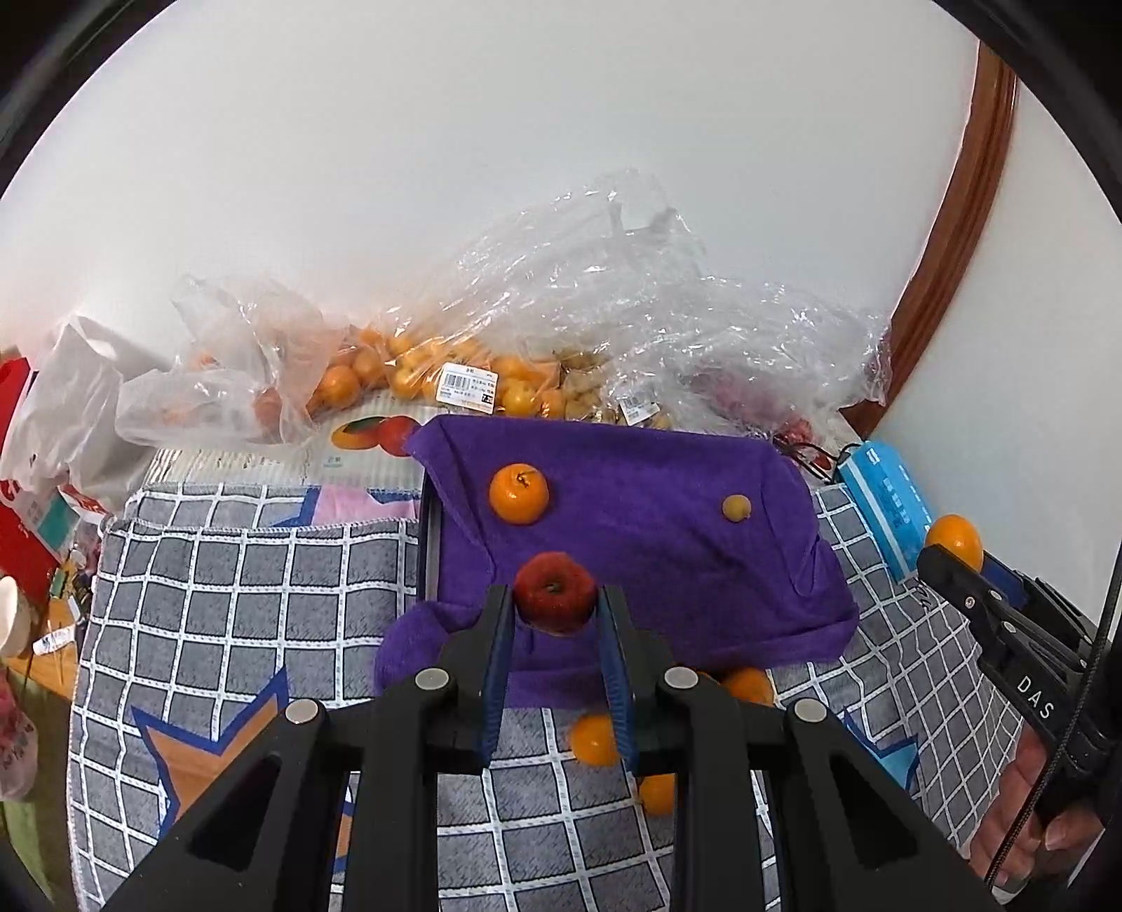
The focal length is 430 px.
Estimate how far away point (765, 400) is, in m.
0.39
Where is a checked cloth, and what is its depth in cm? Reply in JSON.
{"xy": [245, 597], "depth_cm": 23.2}
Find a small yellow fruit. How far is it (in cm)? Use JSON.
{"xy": [737, 506], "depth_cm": 35.0}
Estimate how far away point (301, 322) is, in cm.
27.5
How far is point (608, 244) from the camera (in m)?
0.33
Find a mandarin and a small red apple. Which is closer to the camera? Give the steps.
Mandarin: pixel (519, 492), depth ≈ 29.4 cm
Small red apple: pixel (553, 593), depth ≈ 11.4 cm
Comparison: 11.4 < 29.4
Closer to the camera: small red apple
